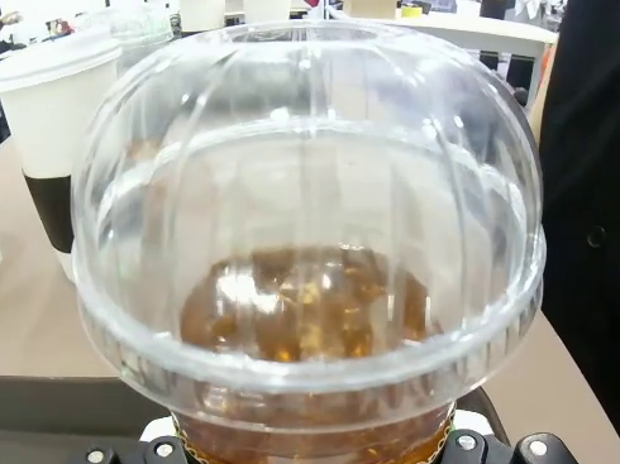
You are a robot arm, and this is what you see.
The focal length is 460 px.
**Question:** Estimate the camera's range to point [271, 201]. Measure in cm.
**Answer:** 7.3 centimeters

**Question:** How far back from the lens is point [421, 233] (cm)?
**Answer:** 7.3 centimeters

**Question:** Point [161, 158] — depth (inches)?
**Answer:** 3.0 inches

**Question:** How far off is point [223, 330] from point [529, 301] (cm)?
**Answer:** 5.6 centimeters

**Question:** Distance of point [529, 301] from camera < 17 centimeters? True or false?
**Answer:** true

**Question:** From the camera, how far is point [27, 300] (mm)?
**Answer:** 293 millimeters

